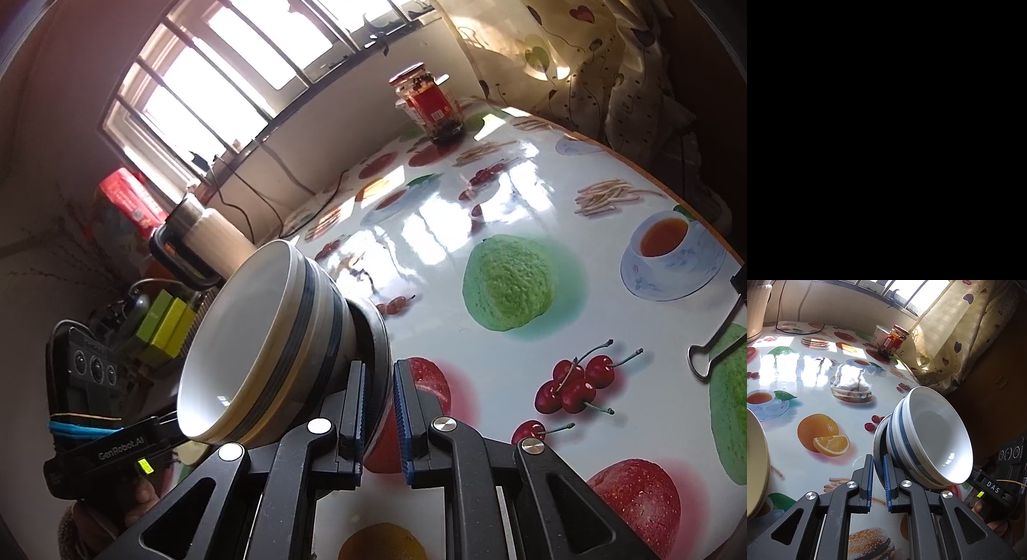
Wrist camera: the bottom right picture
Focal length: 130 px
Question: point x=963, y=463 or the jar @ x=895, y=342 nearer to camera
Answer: Closer: point x=963, y=463

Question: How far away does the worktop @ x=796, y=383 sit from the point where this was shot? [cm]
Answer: 19.5cm from the camera.

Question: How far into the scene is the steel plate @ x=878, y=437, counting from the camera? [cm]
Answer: Estimated at 12.8cm.

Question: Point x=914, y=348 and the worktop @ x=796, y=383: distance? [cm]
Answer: My estimate is 58.6cm.

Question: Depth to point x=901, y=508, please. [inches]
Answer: Approximately 2.5in.

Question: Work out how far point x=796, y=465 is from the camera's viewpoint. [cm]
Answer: Maybe 13.1cm.

